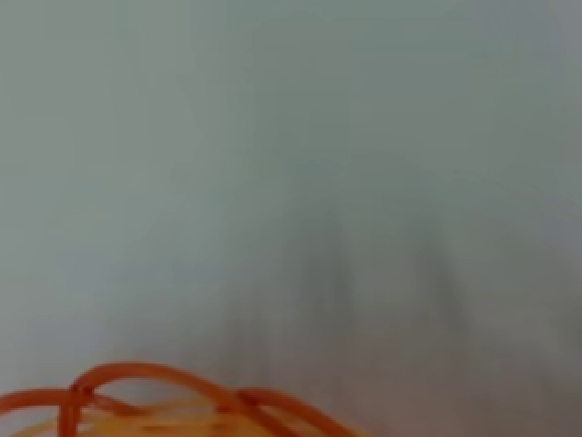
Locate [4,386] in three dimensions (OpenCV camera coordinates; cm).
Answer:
(-7.8, 4.5, 31.5)

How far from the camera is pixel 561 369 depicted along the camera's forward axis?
0.688 feet

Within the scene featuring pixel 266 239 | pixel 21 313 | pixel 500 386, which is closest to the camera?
pixel 500 386

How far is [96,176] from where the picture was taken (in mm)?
305

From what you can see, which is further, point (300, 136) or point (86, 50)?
point (86, 50)

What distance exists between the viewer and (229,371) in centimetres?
26.1

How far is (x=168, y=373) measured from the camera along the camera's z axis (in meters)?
0.27

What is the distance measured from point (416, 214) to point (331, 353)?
3.5 centimetres

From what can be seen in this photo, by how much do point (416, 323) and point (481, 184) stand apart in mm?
30

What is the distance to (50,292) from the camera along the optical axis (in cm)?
31.0

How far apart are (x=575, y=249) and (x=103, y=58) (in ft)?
0.50

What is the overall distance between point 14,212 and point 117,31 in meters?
0.06

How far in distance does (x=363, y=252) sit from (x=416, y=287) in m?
0.02

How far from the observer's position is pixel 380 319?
23.7 centimetres

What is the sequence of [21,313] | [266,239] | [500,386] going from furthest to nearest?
1. [21,313]
2. [266,239]
3. [500,386]

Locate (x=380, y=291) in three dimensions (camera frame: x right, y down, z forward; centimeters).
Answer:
(1.8, 1.5, 23.8)

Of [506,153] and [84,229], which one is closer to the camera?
[506,153]

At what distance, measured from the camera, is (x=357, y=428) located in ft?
0.77

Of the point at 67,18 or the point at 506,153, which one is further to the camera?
the point at 67,18

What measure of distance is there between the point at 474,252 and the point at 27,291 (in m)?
0.14

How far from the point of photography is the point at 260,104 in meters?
0.27

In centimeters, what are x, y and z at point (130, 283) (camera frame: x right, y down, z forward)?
(-4.0, 1.6, 28.8)

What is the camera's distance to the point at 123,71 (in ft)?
1.00
